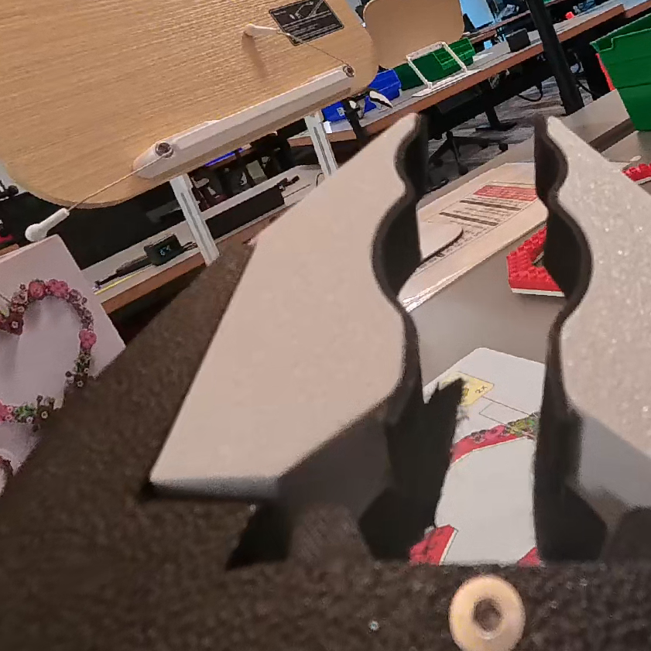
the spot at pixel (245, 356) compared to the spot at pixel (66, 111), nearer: the spot at pixel (245, 356)
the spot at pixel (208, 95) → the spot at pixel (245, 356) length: 46.3 centimeters
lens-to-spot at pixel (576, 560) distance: 20.9 centimeters
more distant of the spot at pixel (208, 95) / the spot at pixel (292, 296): the spot at pixel (208, 95)
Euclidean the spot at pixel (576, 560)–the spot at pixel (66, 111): 41.4 centimeters
